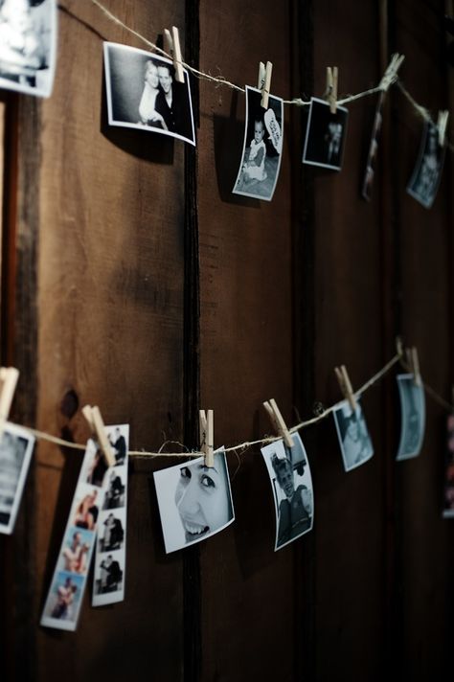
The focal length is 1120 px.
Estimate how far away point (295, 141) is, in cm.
161.8
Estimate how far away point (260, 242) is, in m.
1.552
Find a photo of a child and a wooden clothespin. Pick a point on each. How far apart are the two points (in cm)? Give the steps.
Photo of a child: at (261, 147), depth ≈ 148.4 cm
Wooden clothespin: at (99, 432), depth ≈ 126.2 cm
Difference in the image plane ≈ 40.6 cm
Depth difference = 148.4 − 126.2 = 22.2 cm
Distance = √(difference in the image plane² + depth difference²) = √(40.6² + 22.2²) = 46.3 cm
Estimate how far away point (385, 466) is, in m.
1.874
